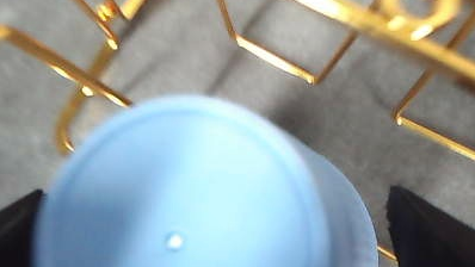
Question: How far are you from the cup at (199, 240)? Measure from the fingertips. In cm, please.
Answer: Approximately 2.8 centimeters.

